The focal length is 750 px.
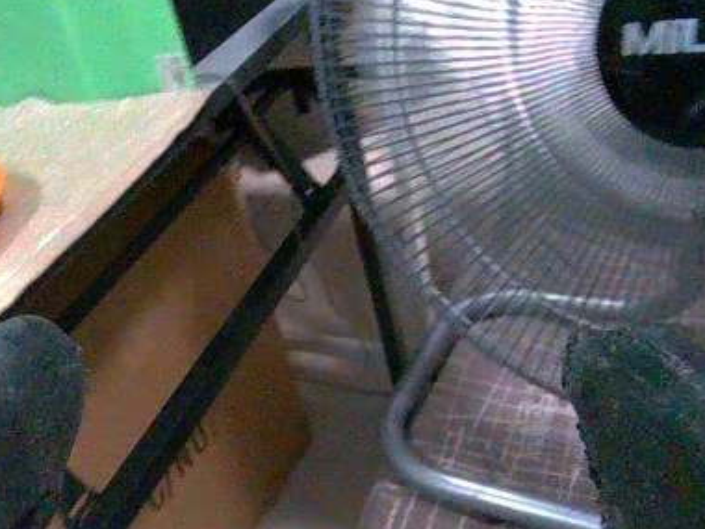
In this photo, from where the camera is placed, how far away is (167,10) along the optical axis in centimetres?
41.8

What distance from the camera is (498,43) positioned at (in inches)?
13.91

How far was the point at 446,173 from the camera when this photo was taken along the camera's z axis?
39.8 centimetres

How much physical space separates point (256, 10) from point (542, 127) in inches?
10.54

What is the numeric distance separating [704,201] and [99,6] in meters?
0.33

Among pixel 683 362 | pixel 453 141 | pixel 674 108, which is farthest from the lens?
pixel 453 141

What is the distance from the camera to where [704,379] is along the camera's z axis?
0.262ft

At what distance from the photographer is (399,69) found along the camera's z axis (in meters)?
0.38

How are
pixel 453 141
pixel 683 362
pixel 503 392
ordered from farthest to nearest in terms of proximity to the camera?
pixel 503 392 → pixel 453 141 → pixel 683 362

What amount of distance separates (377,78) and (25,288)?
20.2cm

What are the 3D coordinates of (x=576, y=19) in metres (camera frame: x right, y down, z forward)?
(0.090, -0.100, 0.323)

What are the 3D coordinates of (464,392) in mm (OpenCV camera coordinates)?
(81, 94, 555)

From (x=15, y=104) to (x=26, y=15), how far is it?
0.07 metres

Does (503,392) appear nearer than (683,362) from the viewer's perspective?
No

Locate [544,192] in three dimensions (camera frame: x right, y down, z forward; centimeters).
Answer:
(9.2, -3.4, 37.8)

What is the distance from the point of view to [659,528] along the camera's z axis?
0.08 metres

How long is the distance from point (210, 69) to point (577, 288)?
0.26 m

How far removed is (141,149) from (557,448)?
324 mm

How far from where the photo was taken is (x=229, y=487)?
859 mm

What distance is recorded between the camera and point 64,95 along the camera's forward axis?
1.568ft

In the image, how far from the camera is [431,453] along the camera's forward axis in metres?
0.53

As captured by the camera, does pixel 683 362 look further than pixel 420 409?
No

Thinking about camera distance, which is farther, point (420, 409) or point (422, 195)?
point (420, 409)
